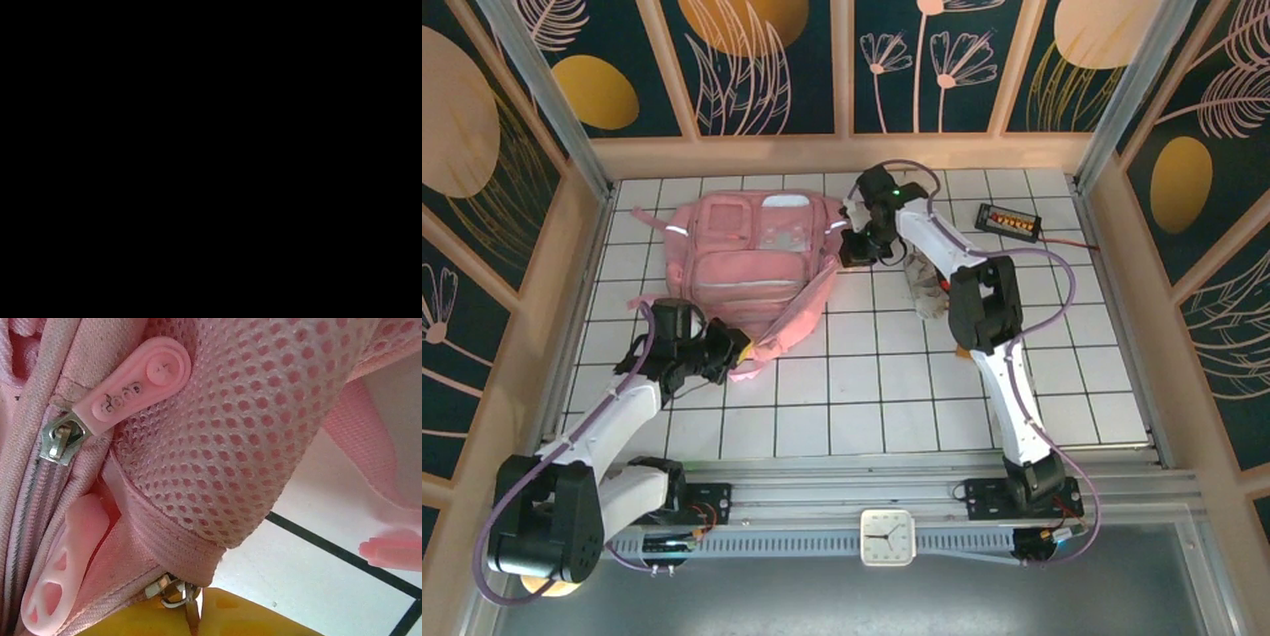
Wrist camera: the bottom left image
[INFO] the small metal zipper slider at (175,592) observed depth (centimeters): 7.9
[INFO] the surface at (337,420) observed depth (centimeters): 10.3
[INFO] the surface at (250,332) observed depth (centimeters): 6.3
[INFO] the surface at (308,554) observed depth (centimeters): 12.6
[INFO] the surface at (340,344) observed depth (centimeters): 6.1
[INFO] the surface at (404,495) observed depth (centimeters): 10.6
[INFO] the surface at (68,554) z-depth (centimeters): 7.8
